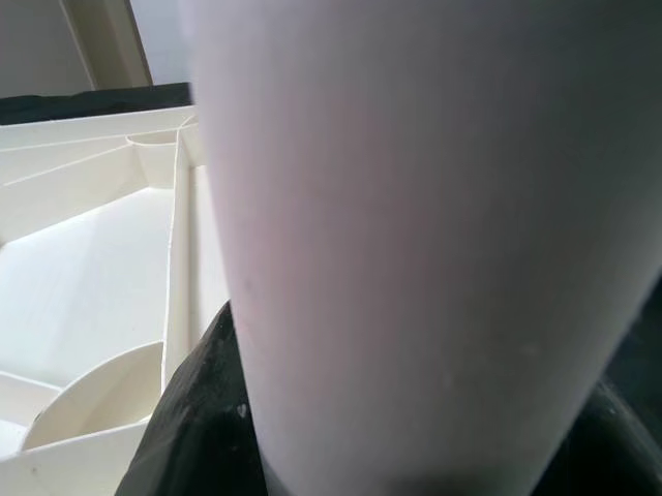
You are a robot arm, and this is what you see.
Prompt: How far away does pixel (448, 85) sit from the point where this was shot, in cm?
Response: 4.0 cm.

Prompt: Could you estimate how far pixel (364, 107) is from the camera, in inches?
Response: 1.6 in.

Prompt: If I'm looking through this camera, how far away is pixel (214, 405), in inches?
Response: 2.3 in.

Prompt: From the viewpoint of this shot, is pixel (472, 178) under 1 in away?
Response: No.

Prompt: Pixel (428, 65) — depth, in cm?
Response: 3.9 cm.

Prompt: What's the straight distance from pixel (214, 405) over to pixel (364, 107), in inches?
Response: 1.8 in.

